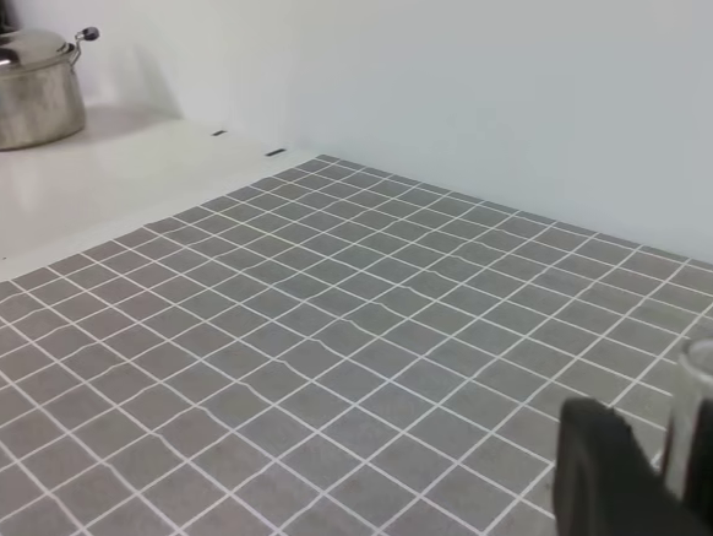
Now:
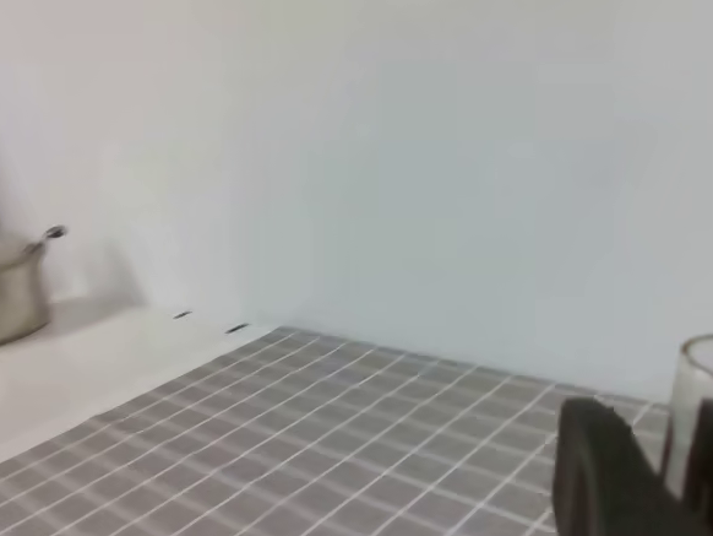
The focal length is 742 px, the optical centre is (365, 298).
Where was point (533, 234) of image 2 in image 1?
[602, 83]
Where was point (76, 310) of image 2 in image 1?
[108, 118]
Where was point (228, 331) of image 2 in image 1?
[268, 154]
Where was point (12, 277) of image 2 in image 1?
[47, 78]
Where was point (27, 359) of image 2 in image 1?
[68, 163]
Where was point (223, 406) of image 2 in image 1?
[273, 227]
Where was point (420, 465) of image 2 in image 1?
[468, 297]
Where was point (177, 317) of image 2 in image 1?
[214, 134]
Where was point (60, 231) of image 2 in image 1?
[94, 33]
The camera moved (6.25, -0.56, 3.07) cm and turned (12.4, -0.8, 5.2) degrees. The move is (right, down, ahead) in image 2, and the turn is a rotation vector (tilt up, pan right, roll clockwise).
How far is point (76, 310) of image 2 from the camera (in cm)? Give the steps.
Match in image 1: (108, 118)
Lens distortion: small
Corrected for the turn = (108, 118) rotated by (-12.4, 0.8, -5.2) degrees = (118, 305)
Disparity in x = 118 - 76 = 42 px
Pixels from centre = 118 - 365 = -247 px
Depth = (focal length × move right - pixels from centre × move ahead) / disparity = (742 × 6.25 - (-247) × 3.07) / 42 = (4637.5 - (-758.29)) / 42 = 5395.79 / 42 = 128.5 cm
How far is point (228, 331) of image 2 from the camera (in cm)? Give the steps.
Match in image 1: (268, 154)
Lens distortion: small
Corrected for the turn = (268, 154) rotated by (-12.4, 0.8, -5.2) degrees = (275, 325)
Disparity in x = 275 - 228 = 47 px
Pixels from centre = 275 - 365 = -90 px
Depth = (focal length × move right - pixels from centre × move ahead) / disparity = (742 × 6.25 - (-90) × 3.07) / 47 = (4637.5 - (-276.3)) / 47 = 4913.8 / 47 = 104.5 cm
